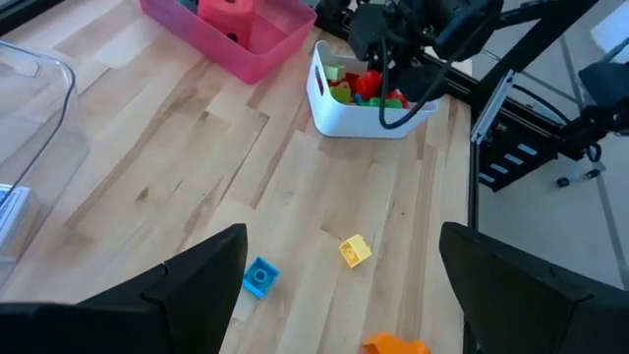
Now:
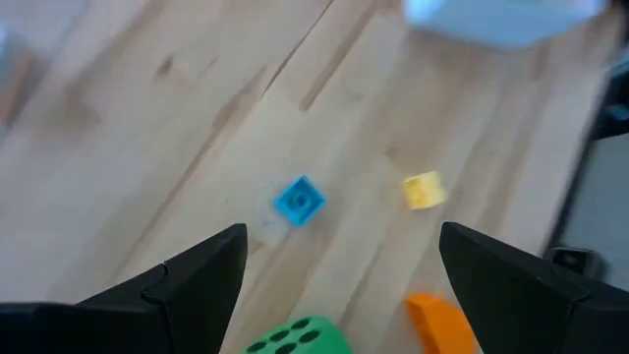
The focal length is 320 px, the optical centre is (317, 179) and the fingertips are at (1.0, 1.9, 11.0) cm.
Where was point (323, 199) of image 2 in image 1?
[278, 271]
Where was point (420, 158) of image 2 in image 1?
[348, 227]
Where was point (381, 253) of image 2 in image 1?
[334, 308]
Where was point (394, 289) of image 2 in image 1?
[351, 338]
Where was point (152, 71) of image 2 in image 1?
[133, 200]
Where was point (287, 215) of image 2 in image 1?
[251, 290]
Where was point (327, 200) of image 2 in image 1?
[281, 271]
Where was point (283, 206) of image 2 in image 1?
[247, 284]
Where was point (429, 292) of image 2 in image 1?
[381, 334]
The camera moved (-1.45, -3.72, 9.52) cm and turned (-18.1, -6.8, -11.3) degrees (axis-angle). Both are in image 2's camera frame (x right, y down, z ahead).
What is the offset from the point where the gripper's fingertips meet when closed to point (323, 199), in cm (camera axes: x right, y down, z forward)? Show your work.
In image 1: (278, 271)
Lens distortion: small
With the camera's turn undone = (278, 271) rotated by (18.1, 6.8, 11.3) degrees = (310, 162)
Shift in y = 162 − 199 = -37 px
Pixels from centre = 162 − 179 = -17 px
Depth = (focal length × move down − pixels from centre × move ahead) ÷ shift = (320 × (-3.72) − (-17) × 9.52) ÷ (-37) = (-1190.4 − (-161.84)) ÷ (-37) = -1028.56 ÷ (-37) = 27.8 cm
Right of the camera = (x − centre x) × depth ÷ focal length = (323 − 317) × 27.8 ÷ 320 = 0.5 cm
Down from the camera = (y − centre y) × depth ÷ focal length = (199 − 179) × 27.8 ÷ 320 = 1.7 cm
Offset = (right, down, depth) − fingertips = (0.5, 1.7, 27.8) − (1.0, 1.9, 11.0) = (-0.5, -0.2, 16.8) cm
Between the fingers? no
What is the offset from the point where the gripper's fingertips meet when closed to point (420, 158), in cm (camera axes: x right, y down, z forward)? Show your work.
In image 1: (348, 227)
Lens distortion: small
With the camera's turn undone = (348, 227) rotated by (18.1, 6.8, 11.3) degrees = (387, 135)
Shift in x = 387 − 420 = -33 px
Pixels from centre = 387 − 317 = 70 px
Depth = (focal length × move right − pixels from centre × move ahead) ÷ shift = (320 × (-1.45) − 70 × 9.52) ÷ (-33) = (-464 − 666.4) ÷ (-33) = -1130.4 ÷ (-33) = 34.3 cm
Right of the camera = (x − centre x) × depth ÷ focal length = (420 − 317) × 34.3 ÷ 320 = 11.0 cm
Down from the camera = (y − centre y) × depth ÷ focal length = (158 − 179) × 34.3 ÷ 320 = -2.3 cm
Offset = (right, down, depth) − fingertips = (11.0, -2.3, 34.3) − (1.0, 1.9, 11.0) = (10.0, -4.2, 23.3) cm
Between the fingers? no
